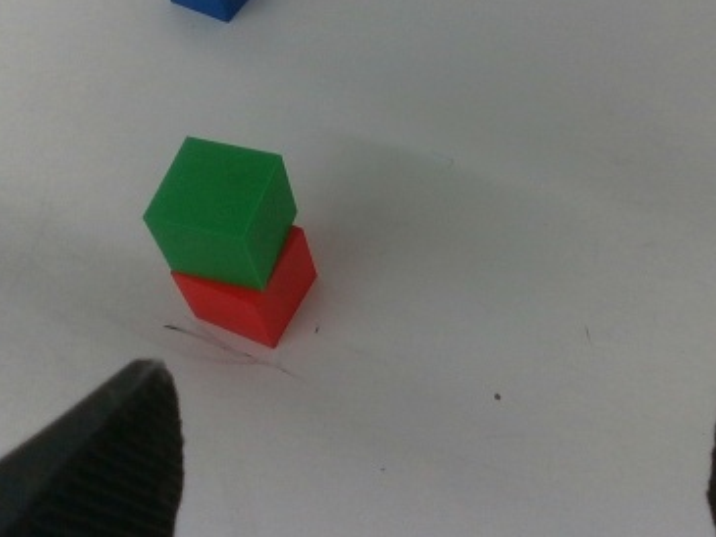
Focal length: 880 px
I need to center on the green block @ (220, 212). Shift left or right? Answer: left
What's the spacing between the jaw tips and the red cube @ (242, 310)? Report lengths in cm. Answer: about 34.8 cm
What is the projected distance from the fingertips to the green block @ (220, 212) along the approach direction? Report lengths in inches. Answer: about 10.8 in
